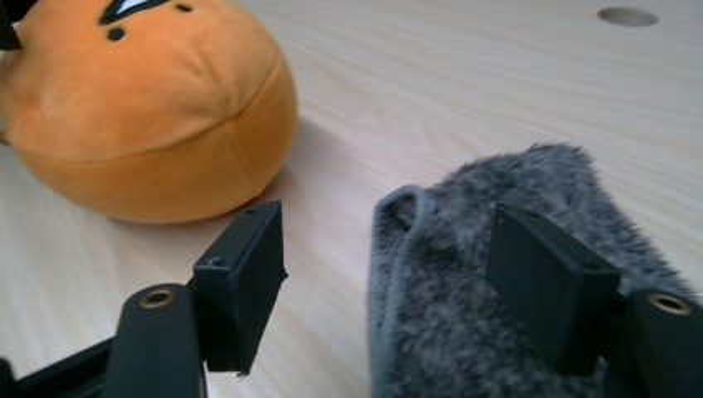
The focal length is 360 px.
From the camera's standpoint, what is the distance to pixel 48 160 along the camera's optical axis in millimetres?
145

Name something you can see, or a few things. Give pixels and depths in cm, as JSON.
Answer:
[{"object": "cloth", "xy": [448, 315], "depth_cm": 13.3}]

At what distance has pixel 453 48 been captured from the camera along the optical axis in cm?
31.9

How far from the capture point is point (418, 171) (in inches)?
8.35

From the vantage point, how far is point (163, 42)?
0.459 ft

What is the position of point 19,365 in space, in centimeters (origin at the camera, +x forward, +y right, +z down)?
(14.7, -13.6, 6.8)

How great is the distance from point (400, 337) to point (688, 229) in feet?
0.50

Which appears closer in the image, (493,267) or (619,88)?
(493,267)

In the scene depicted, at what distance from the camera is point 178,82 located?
13.8 centimetres

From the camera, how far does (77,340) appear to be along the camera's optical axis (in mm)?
153

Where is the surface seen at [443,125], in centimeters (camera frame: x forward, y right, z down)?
(24.2, 6.2, -4.9)

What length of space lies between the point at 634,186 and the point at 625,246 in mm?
74

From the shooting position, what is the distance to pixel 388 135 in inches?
9.37

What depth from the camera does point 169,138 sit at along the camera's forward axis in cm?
14.1

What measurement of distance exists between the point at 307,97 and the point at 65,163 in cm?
16.9

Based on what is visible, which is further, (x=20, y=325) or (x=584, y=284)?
(x=20, y=325)

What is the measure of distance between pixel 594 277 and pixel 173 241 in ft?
0.60

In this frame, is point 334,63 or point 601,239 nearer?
point 601,239
